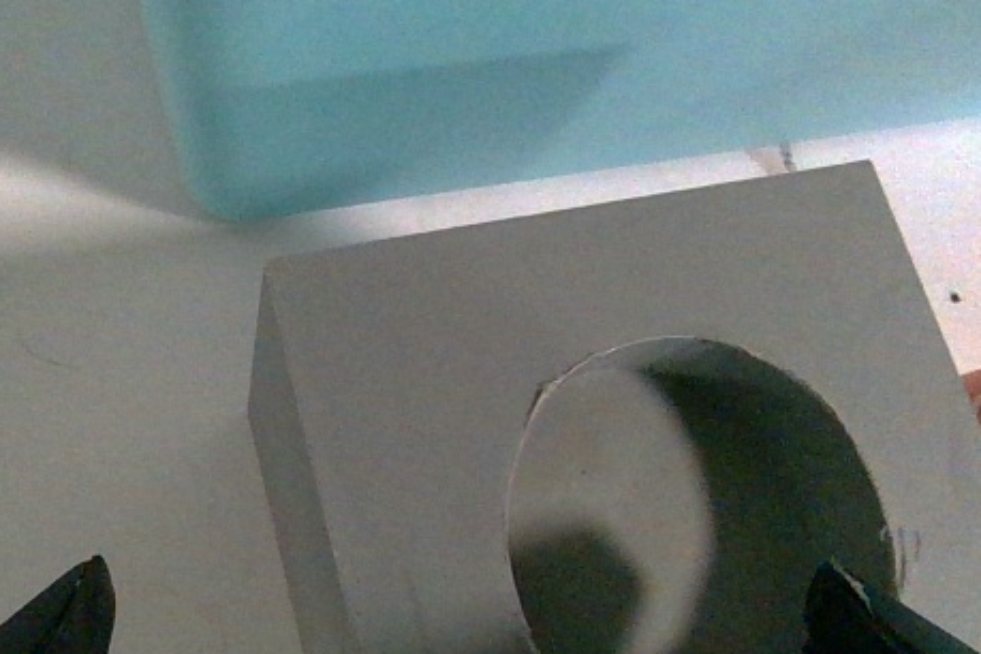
Operator: how far is the blue box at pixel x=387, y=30 off the gripper line vertically in the hand cam
Round it. Reply in plain English.
Robot: On the wrist cam picture, the blue box is away from where the fingers aim, vertically, by 5 cm up.
Operator: How far forward must the end effector still travel before its fingertips draw level with the blue box? Round it. Reply in plain English.
Robot: Measured along the approach axis, the fingertips are short of the blue box by 5 cm.
